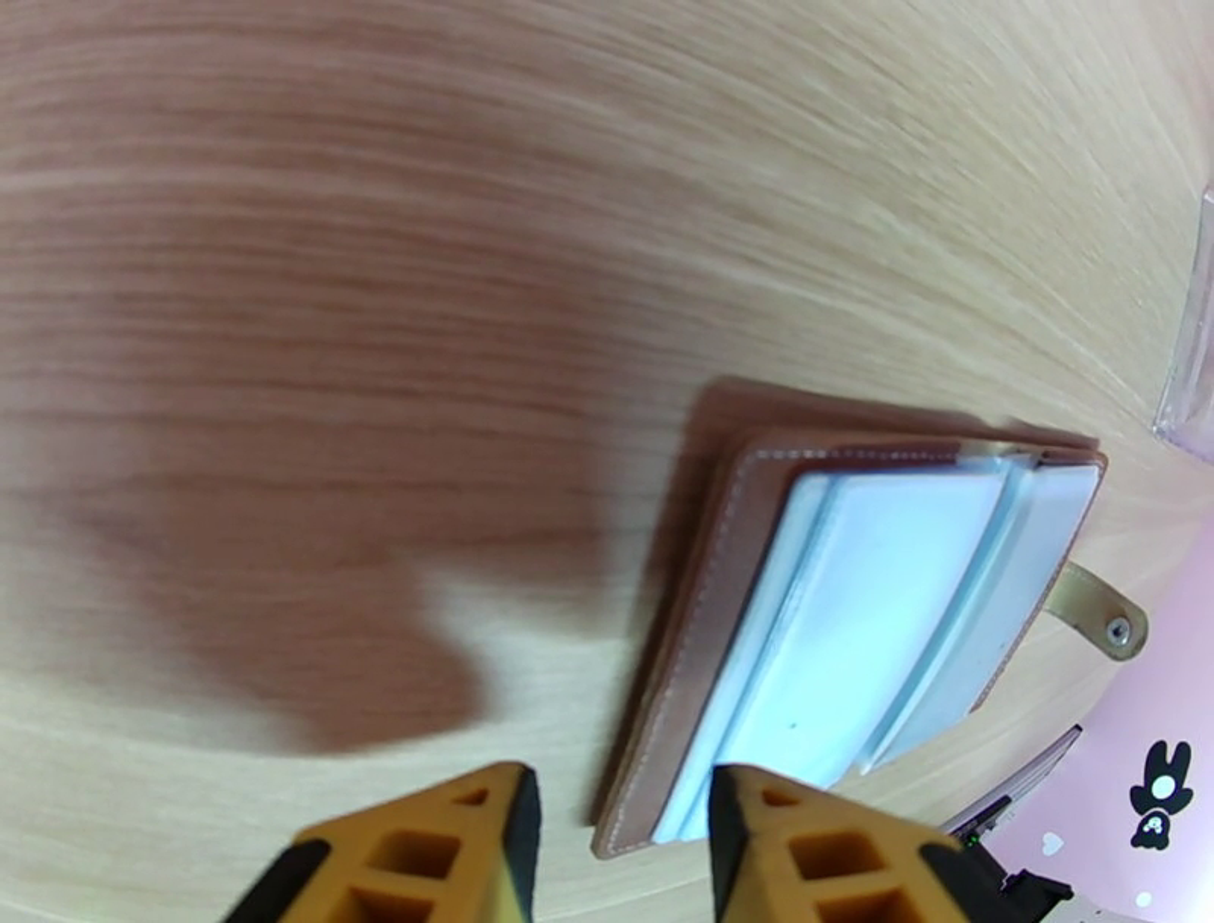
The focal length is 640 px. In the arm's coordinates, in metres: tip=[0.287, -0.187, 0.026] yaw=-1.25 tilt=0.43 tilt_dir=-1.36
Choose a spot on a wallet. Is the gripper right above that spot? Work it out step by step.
Wallet: pixel (870, 571)
Spot straight below the gripper: (578, 702)
Error right in the image ≈ 0.052 m
Error up in the image ≈ 0.019 m
Image right, in the arm's axes = (cos(yaw), sin(yaw)) = (cos(-1.25), sin(-1.25)) = (0.315, -0.949)
Image up, in the arm's axes = (-sin(yaw), cos(yaw)) = (0.949, 0.315)
Move = error right · image right + error up · image up = 0.052 · (0.315, -0.949) + 0.019 · (0.949, 0.315) = (0.034, -0.043) m
New position = tip + move = (0.287, -0.187) + (0.034, -0.043) = (0.321, -0.230) m
Length of the move = √(0.034² + (-0.043)²) = 0.055 m
Lined up (within 0.02 m)? 0.055 ≥ 0.02, so no
